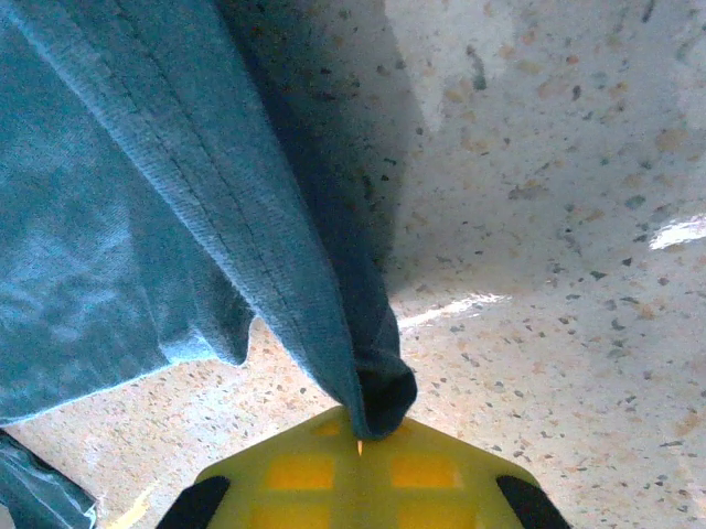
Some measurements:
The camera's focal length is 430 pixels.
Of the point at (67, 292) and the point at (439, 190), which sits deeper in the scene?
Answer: the point at (67, 292)
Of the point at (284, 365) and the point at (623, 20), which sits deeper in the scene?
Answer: the point at (284, 365)
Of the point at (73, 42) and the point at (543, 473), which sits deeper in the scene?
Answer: the point at (543, 473)
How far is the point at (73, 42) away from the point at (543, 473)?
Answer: 5.8 inches
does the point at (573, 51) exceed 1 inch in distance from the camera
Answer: yep
